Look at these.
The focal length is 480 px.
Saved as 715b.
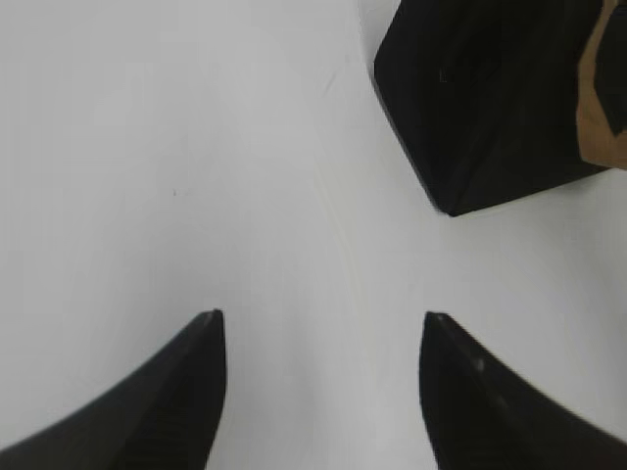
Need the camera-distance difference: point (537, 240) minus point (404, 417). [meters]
0.051
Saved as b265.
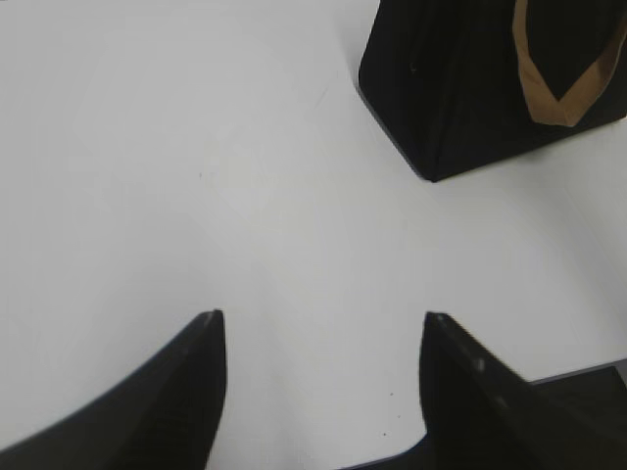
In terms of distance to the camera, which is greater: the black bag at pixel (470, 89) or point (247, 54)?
point (247, 54)
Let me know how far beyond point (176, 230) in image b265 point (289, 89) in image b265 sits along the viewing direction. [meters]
0.107
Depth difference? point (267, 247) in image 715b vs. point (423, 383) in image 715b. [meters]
0.250
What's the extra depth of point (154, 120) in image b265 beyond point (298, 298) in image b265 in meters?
0.107
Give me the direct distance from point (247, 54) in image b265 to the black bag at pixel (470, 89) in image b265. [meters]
0.272
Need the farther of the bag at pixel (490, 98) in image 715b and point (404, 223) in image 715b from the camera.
point (404, 223) in image 715b
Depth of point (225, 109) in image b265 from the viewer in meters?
0.494
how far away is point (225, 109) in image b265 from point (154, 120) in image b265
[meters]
0.071
